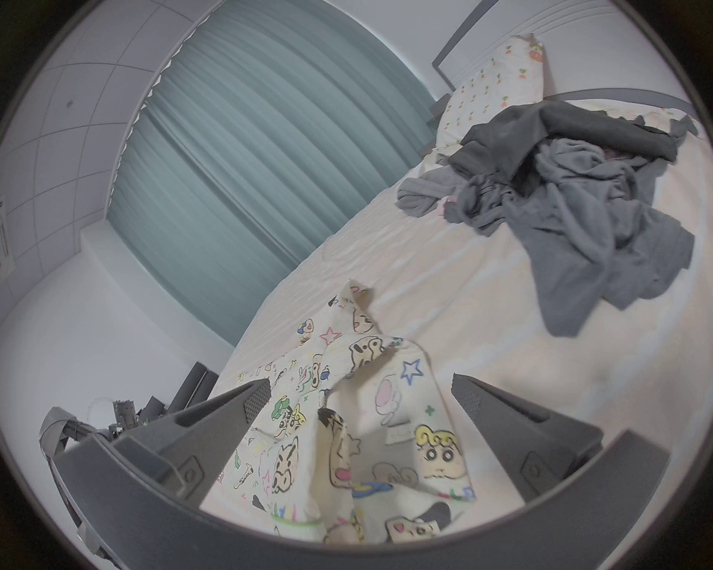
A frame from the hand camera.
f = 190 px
Of the surface at column 303, row 280 and the surface at column 257, row 197, which is a longer way from the camera?
The surface at column 257, row 197

Of the surface at column 459, row 314 and the surface at column 342, row 134, which is a longer way from the camera?
The surface at column 342, row 134

Of the surface at column 397, row 341 and the surface at column 369, row 174, which is a longer way from the camera?
The surface at column 369, row 174

